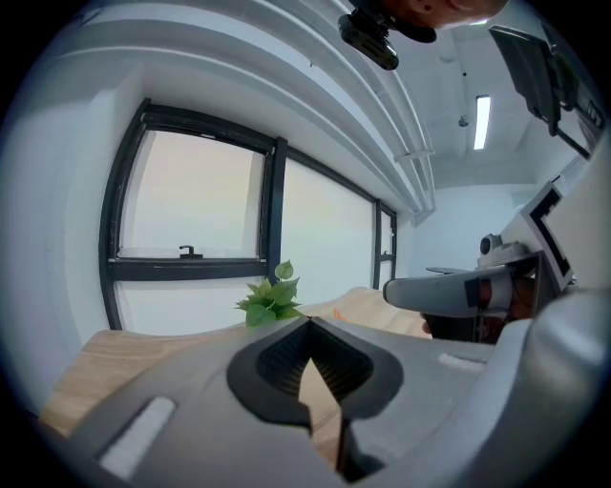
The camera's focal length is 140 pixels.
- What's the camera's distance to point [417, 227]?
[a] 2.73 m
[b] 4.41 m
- a
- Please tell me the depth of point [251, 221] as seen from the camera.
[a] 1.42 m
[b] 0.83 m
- b
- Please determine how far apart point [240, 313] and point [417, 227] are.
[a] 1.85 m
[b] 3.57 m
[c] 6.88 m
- b
